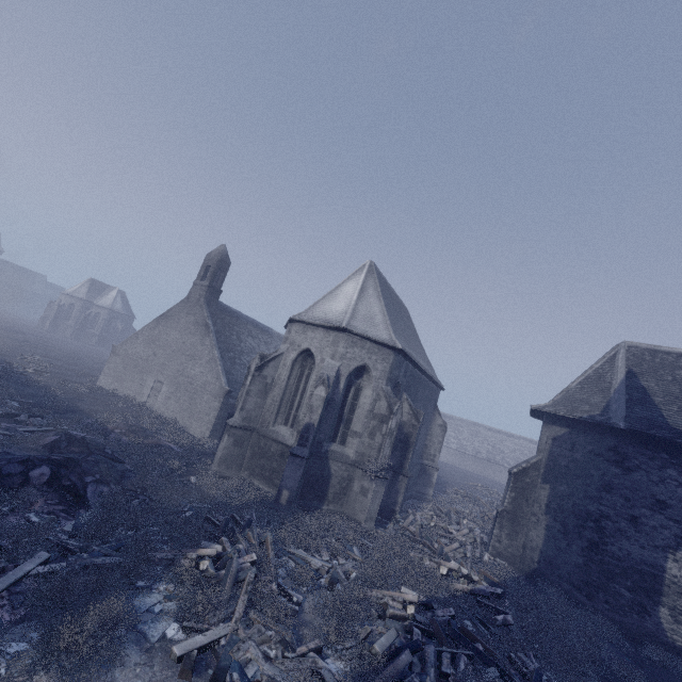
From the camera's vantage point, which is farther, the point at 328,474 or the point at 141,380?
the point at 141,380

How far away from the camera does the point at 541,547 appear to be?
47.8 feet

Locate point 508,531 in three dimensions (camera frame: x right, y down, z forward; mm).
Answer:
(7656, 8677, 15555)

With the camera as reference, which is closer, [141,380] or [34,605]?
[34,605]

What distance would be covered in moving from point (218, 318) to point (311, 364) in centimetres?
1304

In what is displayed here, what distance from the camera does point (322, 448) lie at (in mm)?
14055

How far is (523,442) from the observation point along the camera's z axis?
63594mm

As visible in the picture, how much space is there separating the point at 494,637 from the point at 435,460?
14819 mm

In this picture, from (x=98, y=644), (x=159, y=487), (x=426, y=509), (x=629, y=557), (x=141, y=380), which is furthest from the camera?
(x=141, y=380)

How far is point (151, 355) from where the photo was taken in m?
25.3

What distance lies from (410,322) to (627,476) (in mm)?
13512

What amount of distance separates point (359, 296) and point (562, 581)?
14.3 metres

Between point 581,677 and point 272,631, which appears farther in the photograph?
point 581,677

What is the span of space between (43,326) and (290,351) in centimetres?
7125

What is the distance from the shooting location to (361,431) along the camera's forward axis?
14.6 metres

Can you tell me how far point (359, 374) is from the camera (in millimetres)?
15273

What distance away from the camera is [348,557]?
426 inches

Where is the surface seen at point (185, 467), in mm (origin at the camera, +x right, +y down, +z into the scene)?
(-6604, 5378, 14523)

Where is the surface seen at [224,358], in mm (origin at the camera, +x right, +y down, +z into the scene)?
(-7860, 1184, 22969)

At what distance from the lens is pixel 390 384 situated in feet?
51.4

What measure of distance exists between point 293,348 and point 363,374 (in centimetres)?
337

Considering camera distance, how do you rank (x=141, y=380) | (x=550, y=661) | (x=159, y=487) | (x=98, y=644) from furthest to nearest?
(x=141, y=380), (x=159, y=487), (x=550, y=661), (x=98, y=644)

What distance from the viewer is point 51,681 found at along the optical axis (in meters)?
4.43
